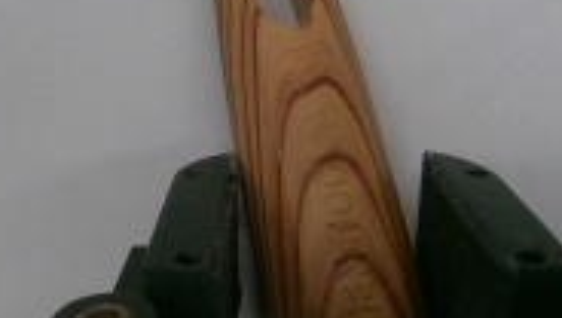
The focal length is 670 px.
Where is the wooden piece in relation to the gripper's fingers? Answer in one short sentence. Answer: The wooden piece is between the two gripper fingers.
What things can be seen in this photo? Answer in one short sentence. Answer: A brown wooden handle, two dark gripper fingers and a plain pale grey surface are in view.
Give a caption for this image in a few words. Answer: Wooden handle between dark gripper fingers
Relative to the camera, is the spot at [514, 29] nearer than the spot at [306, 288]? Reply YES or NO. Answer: NO
